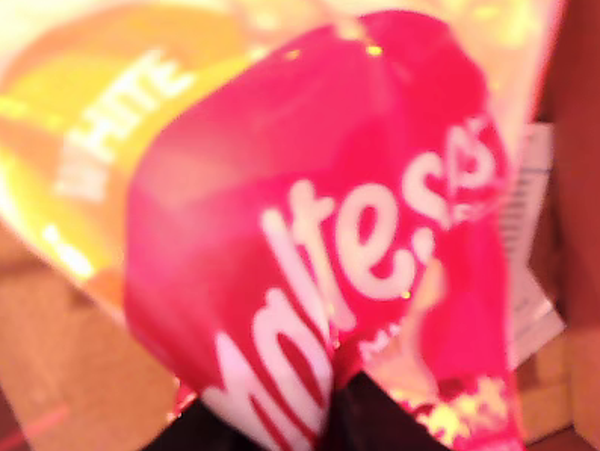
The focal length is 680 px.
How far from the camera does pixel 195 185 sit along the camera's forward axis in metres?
0.090

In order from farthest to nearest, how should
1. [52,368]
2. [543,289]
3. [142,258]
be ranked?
1. [543,289]
2. [52,368]
3. [142,258]

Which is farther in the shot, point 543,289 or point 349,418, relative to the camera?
point 543,289

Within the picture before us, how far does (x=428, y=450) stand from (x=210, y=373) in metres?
0.031

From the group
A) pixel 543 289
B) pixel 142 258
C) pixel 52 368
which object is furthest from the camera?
pixel 543 289

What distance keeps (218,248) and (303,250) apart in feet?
0.040

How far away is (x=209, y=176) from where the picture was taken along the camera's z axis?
0.091 metres

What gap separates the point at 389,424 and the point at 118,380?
0.074 m

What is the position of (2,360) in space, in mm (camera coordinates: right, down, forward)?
(-63, 29, 142)

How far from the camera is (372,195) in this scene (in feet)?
0.328

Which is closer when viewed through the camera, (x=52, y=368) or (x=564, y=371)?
(x=52, y=368)

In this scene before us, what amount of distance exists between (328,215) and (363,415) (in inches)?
1.22

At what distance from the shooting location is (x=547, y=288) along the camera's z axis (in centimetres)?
18.1

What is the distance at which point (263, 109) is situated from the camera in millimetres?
96

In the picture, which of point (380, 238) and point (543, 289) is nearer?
point (380, 238)

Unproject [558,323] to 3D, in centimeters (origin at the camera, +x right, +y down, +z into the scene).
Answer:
(6.9, 2.6, 18.6)

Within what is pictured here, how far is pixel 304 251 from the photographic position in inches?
3.72

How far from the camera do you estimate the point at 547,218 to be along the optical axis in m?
0.172

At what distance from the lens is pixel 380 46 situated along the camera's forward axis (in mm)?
106

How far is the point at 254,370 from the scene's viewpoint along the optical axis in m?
0.089

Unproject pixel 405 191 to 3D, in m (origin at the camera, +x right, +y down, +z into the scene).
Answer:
(0.016, -0.005, 0.103)

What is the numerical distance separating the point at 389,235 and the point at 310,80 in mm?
25

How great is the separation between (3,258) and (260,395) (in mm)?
72
